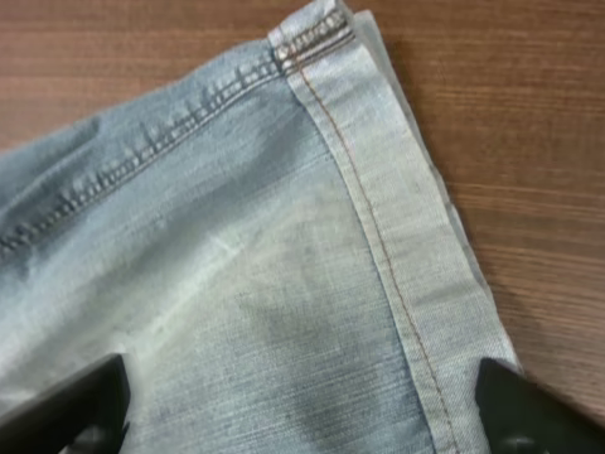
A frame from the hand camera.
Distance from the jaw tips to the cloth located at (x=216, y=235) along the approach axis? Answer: 3.8 in
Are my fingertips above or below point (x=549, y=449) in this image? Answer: Above
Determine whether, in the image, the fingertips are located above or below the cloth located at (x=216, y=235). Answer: Below
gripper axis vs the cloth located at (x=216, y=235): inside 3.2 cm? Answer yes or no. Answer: No
